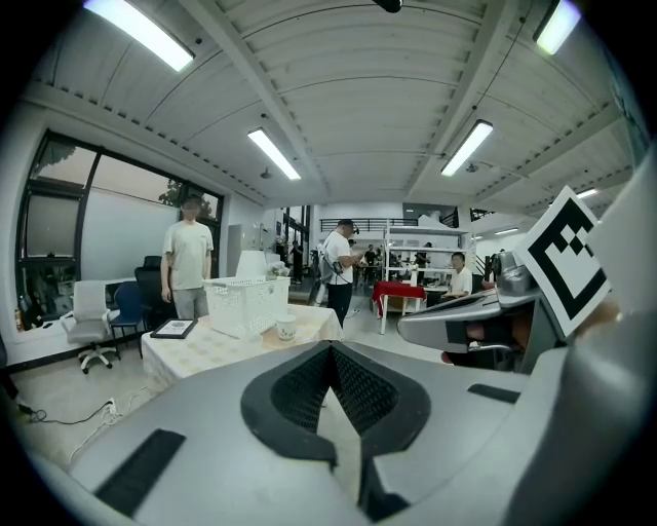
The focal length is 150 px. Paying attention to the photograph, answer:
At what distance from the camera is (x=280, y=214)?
16.341ft

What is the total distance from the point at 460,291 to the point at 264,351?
2.795 m

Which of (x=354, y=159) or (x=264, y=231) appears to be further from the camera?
(x=264, y=231)

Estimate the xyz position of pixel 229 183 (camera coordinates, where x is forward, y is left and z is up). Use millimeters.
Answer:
(2747, 2095, 1761)

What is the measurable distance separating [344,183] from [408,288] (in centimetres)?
263.8

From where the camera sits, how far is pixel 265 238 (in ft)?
11.974

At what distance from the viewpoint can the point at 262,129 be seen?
130.3 centimetres

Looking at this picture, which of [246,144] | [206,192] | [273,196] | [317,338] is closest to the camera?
[317,338]

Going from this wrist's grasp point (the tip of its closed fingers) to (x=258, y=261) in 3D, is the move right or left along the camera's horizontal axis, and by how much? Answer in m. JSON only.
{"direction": "left", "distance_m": 0.447}

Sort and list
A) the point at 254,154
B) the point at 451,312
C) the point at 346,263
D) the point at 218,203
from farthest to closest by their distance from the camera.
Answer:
the point at 218,203 > the point at 254,154 > the point at 346,263 > the point at 451,312

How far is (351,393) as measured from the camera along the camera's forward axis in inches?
3.05

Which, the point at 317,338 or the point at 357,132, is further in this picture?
the point at 357,132

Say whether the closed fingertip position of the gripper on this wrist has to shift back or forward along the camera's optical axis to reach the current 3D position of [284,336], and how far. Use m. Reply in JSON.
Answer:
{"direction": "forward", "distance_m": 0.410}

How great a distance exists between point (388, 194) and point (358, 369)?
409.9cm

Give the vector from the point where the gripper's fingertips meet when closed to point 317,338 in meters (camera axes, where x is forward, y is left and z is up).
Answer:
(0.532, 0.054, -0.263)

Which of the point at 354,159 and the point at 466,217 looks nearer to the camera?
the point at 354,159

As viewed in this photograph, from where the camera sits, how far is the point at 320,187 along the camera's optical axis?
3172mm

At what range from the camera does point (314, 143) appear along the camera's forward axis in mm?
2004

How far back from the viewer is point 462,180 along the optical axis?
2.452 metres

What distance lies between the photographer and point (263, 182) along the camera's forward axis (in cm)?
317.8

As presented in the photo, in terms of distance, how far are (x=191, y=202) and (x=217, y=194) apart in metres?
2.335

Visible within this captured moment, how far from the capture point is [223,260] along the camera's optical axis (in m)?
3.002

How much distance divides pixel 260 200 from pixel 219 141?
2.149 metres

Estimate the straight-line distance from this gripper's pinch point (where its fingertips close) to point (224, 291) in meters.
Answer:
0.559

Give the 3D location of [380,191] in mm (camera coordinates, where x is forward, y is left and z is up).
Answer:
(3491, -1275, 1832)

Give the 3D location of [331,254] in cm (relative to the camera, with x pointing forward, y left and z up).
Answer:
(176.9, -3.2, 13.7)

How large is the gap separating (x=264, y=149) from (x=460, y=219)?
4.363 meters
